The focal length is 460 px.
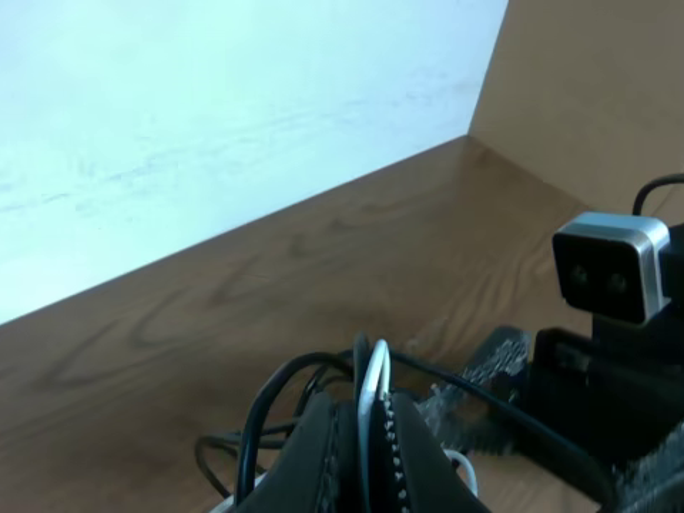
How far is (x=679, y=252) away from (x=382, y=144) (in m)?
0.692

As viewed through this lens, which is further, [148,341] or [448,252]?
[448,252]

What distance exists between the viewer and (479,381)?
0.693 feet

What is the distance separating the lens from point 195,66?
19.99 inches

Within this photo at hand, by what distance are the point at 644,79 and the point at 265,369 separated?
29.11 inches

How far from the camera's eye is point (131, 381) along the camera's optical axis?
503mm

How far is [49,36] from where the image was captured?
40.5cm

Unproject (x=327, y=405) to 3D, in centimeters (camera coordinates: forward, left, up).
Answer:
(8.7, 0.3, -2.8)

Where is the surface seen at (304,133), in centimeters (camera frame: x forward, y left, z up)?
(67.9, 5.4, 18.0)

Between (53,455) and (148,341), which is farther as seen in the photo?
(148,341)

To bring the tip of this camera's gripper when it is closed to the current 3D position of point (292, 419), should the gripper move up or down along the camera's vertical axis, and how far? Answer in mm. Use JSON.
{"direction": "down", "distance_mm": 138}

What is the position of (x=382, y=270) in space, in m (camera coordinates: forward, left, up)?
(0.679, -0.060, -0.020)

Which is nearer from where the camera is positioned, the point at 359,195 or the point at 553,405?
the point at 553,405

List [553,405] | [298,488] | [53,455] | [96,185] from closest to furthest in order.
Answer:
[298,488] → [553,405] → [53,455] → [96,185]

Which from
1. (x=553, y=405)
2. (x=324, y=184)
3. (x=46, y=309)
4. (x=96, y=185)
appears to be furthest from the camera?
(x=324, y=184)

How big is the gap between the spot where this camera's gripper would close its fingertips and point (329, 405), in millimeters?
11

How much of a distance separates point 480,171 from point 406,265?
347mm

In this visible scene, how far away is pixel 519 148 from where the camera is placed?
0.944 meters

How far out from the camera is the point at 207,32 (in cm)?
49.4

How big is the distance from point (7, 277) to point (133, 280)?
5.25 inches

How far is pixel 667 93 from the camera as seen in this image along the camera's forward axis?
0.709m

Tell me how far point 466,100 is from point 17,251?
810 millimetres

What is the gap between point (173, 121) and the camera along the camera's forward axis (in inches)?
20.78

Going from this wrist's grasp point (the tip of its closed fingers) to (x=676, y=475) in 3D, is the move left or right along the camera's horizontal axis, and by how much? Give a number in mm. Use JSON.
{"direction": "right", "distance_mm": 101}

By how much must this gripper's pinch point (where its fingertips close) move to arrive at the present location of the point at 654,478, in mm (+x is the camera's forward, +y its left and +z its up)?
(44, -95, -36)

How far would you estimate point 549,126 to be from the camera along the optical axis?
877 mm

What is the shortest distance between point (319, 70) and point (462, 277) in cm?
35.8
